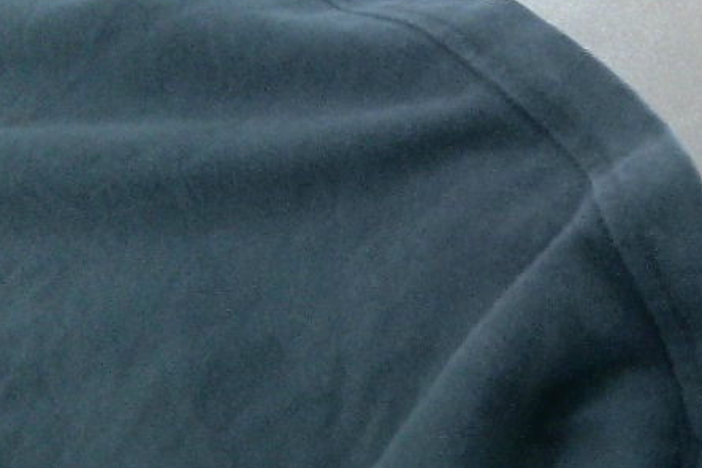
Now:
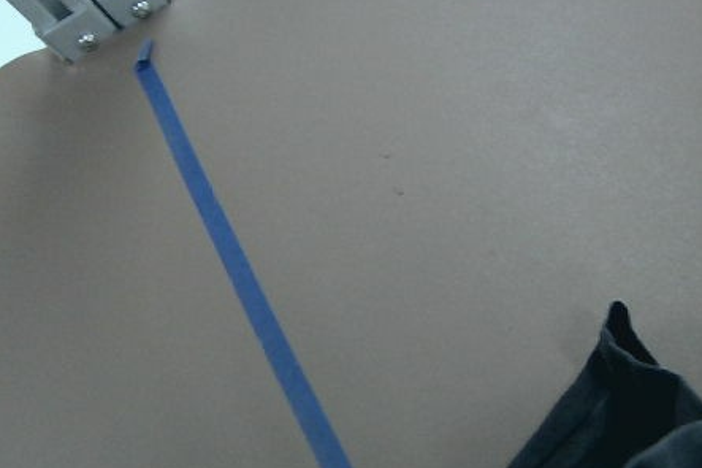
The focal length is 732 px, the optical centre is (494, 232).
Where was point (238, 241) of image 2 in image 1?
out of view
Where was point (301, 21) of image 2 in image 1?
out of view
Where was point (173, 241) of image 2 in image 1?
out of view
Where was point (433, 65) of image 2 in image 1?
out of view
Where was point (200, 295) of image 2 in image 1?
out of view
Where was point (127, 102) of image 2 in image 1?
out of view
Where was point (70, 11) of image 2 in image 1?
out of view
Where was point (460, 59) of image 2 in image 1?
out of view
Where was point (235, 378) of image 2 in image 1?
out of view
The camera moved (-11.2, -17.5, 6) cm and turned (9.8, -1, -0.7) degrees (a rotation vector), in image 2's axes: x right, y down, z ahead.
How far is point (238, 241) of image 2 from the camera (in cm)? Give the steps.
Same point in image 1: out of view, so can't triangulate
Depth ≈ 31.6 cm
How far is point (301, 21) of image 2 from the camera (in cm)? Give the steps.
Same point in image 1: out of view, so can't triangulate
Depth ≈ 37.2 cm
